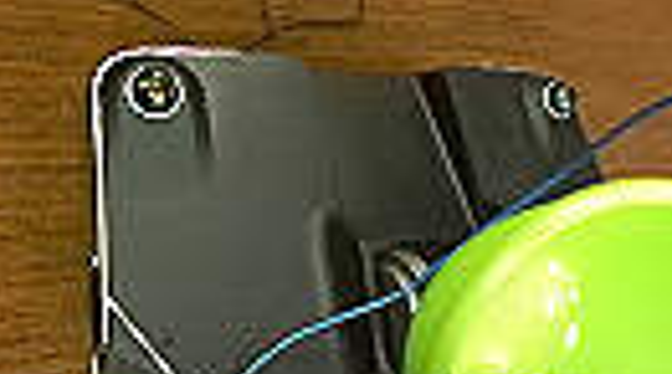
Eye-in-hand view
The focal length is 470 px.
1. Can you tell me whether the spot at pixel (561,171) or the spot at pixel (341,356) is closer to the camera? Return JSON.
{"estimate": "spot at pixel (341,356)"}
2. Okay, how far behind the spot at pixel (397,335) does the spot at pixel (279,33) sit? Use meters. Roughly is fine. Return JSON.
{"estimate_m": 0.34}
3. Less than 0.64 m from the camera: is that where the spot at pixel (382,263) is? Return JSON.
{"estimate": true}
4. Estimate depth: the spot at pixel (202,64). Use meters. Roughly is fine. Return JSON.
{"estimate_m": 0.49}
